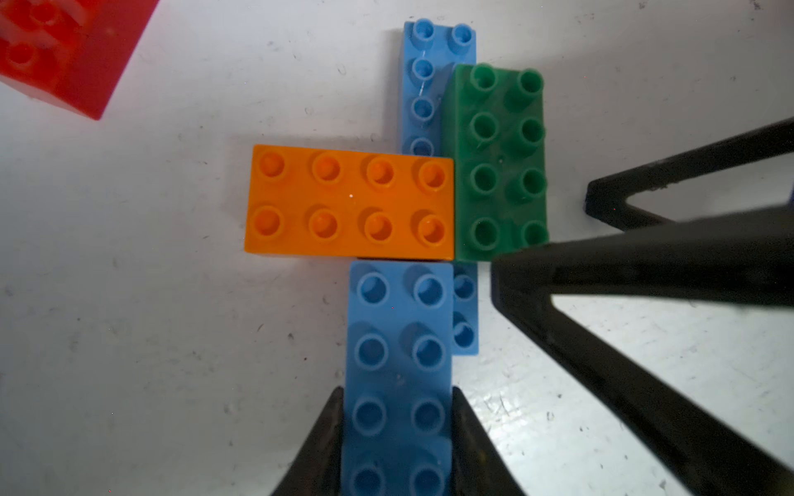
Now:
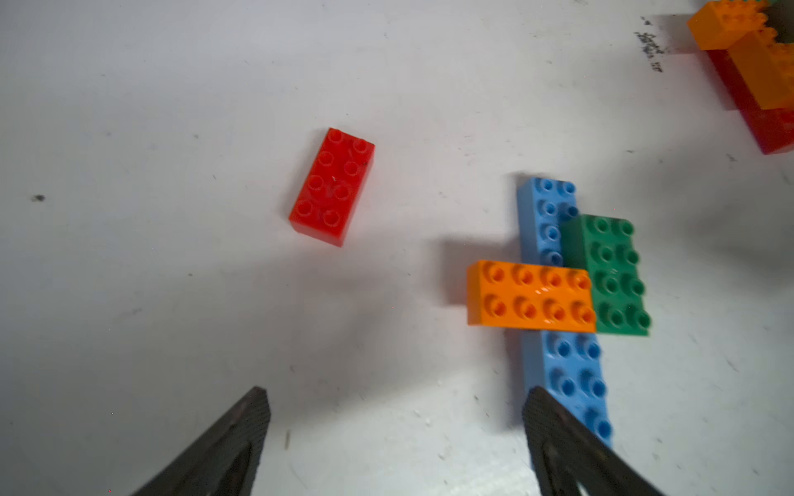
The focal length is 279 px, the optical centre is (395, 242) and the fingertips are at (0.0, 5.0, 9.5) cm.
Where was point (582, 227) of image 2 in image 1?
[456, 87]
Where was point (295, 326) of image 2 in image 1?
[15, 233]
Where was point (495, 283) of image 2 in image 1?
[266, 180]
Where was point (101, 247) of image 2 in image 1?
out of view
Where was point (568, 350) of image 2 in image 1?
[385, 291]
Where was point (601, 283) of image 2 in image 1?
[469, 178]
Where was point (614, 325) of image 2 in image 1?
[480, 247]
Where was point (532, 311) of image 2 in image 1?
[330, 228]
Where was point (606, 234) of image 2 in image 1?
[490, 94]
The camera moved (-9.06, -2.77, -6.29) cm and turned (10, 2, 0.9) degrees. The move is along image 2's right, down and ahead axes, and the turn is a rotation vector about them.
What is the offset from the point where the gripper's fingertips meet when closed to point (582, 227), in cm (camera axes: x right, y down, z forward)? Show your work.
Same point in image 1: (456, 87)
Lens distortion: small
With the camera's turn undone = (456, 87) rotated by (-10, -2, -0.9) degrees = (440, 146)
Parallax in x = 440 - 582 = -142 px
Pixels from centre = 440 - 395 = 45 px
Depth = (focal length · move right - pixels from centre · move ahead) / parallax = (279 · (-9.06) - 45 · (-6.29)) / (-142) = (-2527.74 - (-283.05)) / (-142) = -2244.69 / (-142) = 15.8 cm
Right of the camera = (x - centre x) · depth / focal length = (582 - 395) · 15.8 / 279 = 10.6 cm
Down from the camera = (y - centre y) · depth / focal length = (227 - 242) · 15.8 / 279 = -0.8 cm
Offset = (right, down, depth) - fingertips = (10.6, -0.8, 15.8) - (0.0, 5.0, 9.5) = (10.6, -5.8, 6.3) cm
Between the fingers? no
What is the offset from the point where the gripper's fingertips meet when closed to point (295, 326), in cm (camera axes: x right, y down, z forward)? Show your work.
Same point in image 1: (15, 233)
Lens distortion: small
With the camera's turn undone = (15, 233) rotated by (-10, -2, -0.9) degrees = (-19, 289)
Parallax in x = -19 - 295 = -314 px
Pixels from centre = -19 - 395 = -414 px
Depth = (focal length · move right - pixels from centre · move ahead) / parallax = (279 · (-9.06) - (-414) · (-6.29)) / (-314) = (-2527.74 - 2604.06) / (-314) = -5131.8 / (-314) = 16.3 cm
Right of the camera ≈ -5.8 cm
Down from the camera ≈ 4.6 cm
Offset = (right, down, depth) - fingertips = (-5.8, 4.6, 16.3) - (0.0, 5.0, 9.5) = (-5.8, -0.4, 6.8) cm
Between the fingers? no
